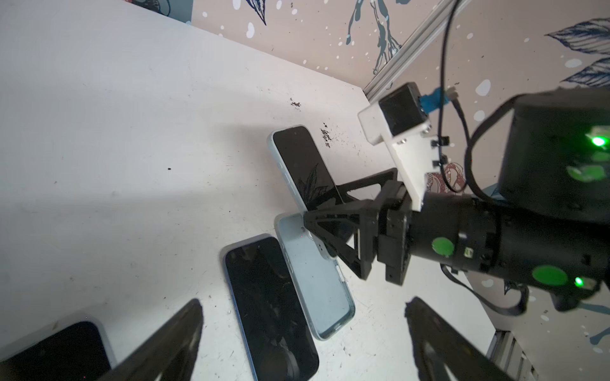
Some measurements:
Could you work out how far sideways the hand needs to shift to line up with the phone seen at column 282, row 353? Roughly is fine.
2 cm left

distance camera the phone seen at column 282, row 353
Roughly is fine.
~22 cm

Going by the picture from the wrist, should the gripper shift up or shift down to point at the phone seen at column 282, row 353?
Down

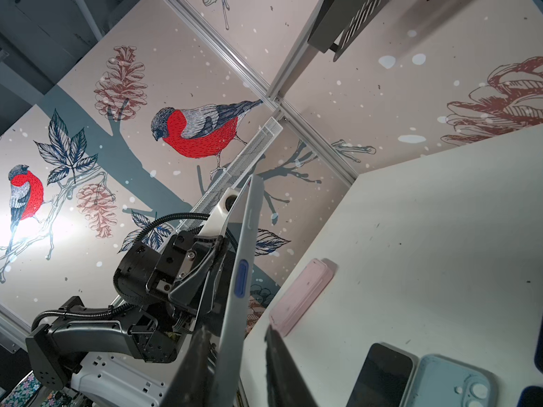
Could you work out how far sideways the hand needs to shift to line up with the phone case seen at column 452, row 393? Roughly is fine.
25 cm right

distance camera the phone case seen at column 452, row 393
Roughly is fine.
~27 cm

Going by the picture from the wrist, should the gripper shift up or shift down to point at the phone case seen at column 452, row 393?
Down

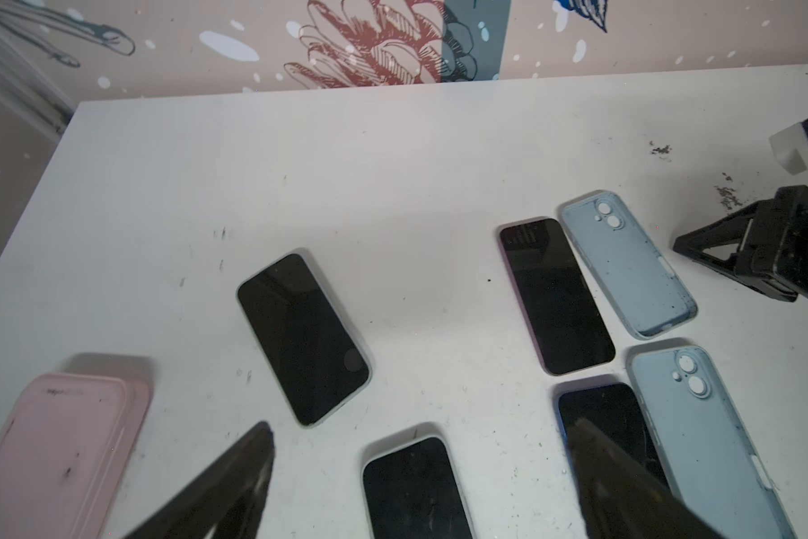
Could you work out how far sideways the hand needs to shift to line up with the light blue case seen at column 641, row 285? Roughly is fine.
23 cm right

distance camera the light blue case seen at column 641, row 285
Roughly is fine.
~31 cm

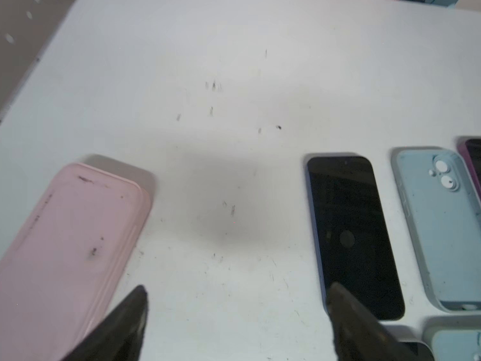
Could you work out how far sideways the hand needs to shift to line up with the bare black phone seen at column 351, row 238? Roughly is fine.
11 cm right

distance camera the bare black phone seen at column 351, row 238
Roughly is fine.
~21 cm

